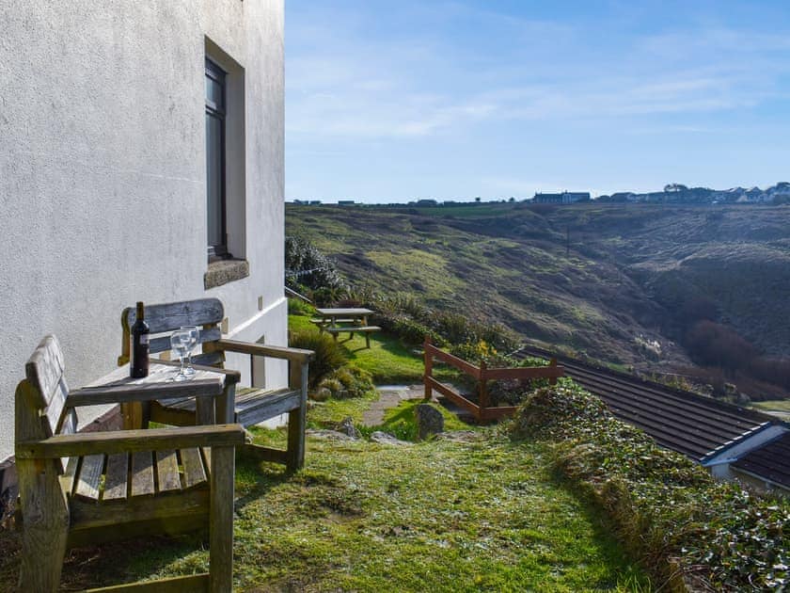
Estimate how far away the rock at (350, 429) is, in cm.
733.2
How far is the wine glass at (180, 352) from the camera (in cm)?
358.2
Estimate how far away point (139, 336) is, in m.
3.342
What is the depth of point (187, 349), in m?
3.646
